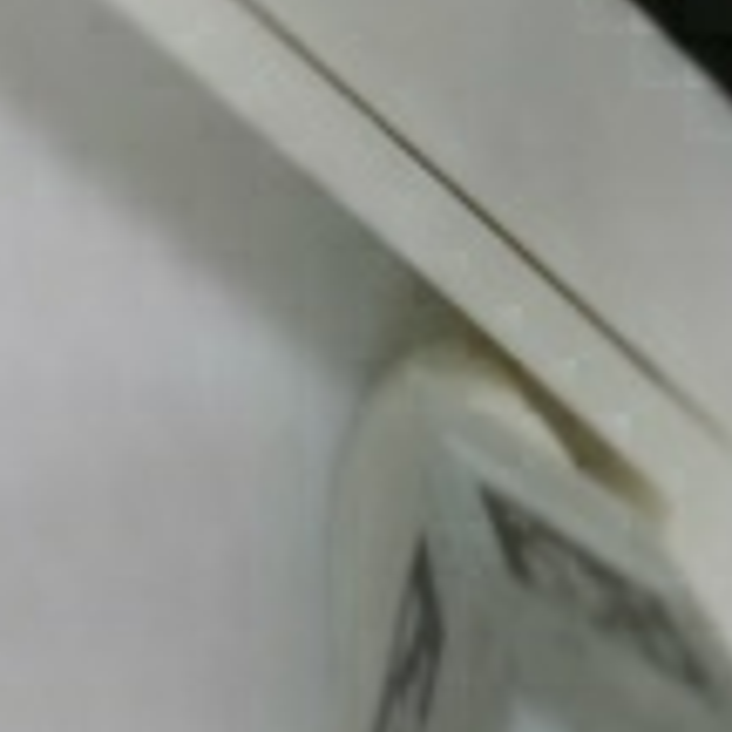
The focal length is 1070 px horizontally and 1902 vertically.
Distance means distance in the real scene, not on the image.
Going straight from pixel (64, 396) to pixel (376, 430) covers 1.6 inches.
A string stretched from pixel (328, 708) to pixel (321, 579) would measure 0.4 inches.
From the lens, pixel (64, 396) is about 5.8 inches away.
